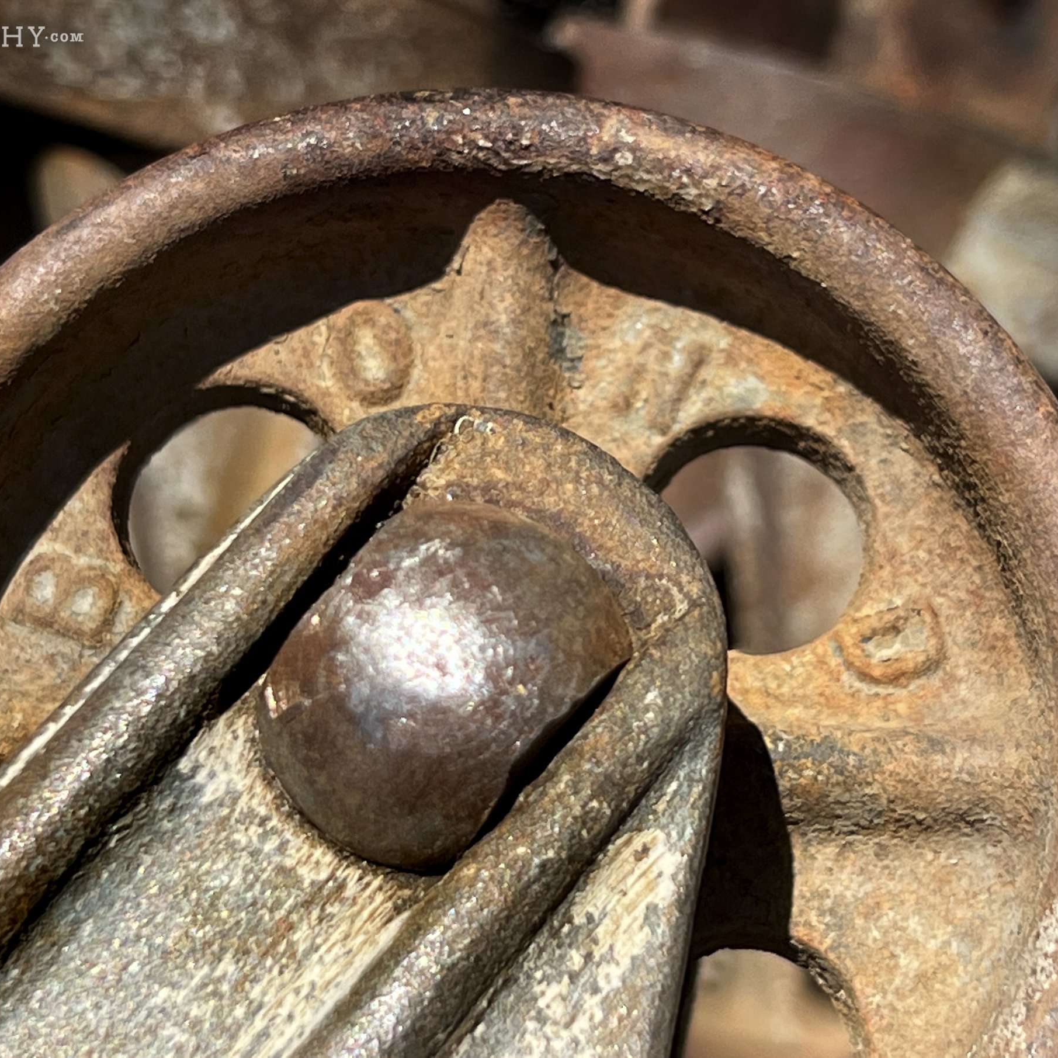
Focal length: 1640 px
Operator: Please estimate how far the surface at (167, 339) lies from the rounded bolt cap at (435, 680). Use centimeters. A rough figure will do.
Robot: Approximately 5 centimeters.
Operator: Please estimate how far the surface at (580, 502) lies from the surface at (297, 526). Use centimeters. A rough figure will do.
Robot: Approximately 2 centimeters.
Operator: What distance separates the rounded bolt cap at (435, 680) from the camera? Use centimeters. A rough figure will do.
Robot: 11 centimeters or so.
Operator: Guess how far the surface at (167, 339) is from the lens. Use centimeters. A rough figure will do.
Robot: The depth is 14 centimeters.
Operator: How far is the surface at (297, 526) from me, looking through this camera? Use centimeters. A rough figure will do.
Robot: The surface at (297, 526) sits about 12 centimeters away.
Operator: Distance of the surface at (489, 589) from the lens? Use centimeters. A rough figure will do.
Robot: That's 11 centimeters.
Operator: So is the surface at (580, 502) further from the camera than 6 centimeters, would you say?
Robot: Yes
